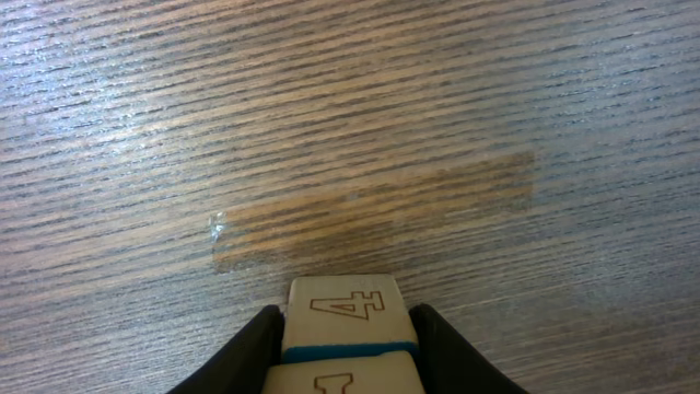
Check whether the pale block at pixel x=383, y=373 sits less than 0.05 m away from the jaw tips. Answer in JSON.
Answer: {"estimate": true}
